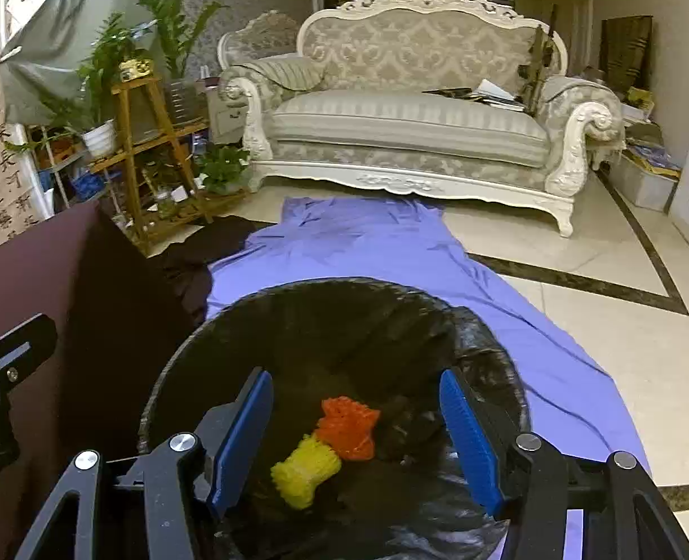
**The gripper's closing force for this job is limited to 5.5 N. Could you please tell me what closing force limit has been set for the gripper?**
The gripper's closing force is limited to 5.5 N.

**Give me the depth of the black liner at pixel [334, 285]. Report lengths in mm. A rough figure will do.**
308 millimeters

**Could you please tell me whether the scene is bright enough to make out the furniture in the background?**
Yes, the room is lit well enough for the furniture in the background to be seen clearly.

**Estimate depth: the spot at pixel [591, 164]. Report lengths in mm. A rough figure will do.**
1975 millimeters

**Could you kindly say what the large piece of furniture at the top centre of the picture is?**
It is an ornate sofa with patterned upholstery and a carved, pale frame.

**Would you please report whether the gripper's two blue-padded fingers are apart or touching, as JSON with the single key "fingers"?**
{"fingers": "apart"}

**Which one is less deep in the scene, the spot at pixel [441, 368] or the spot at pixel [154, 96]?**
the spot at pixel [441, 368]

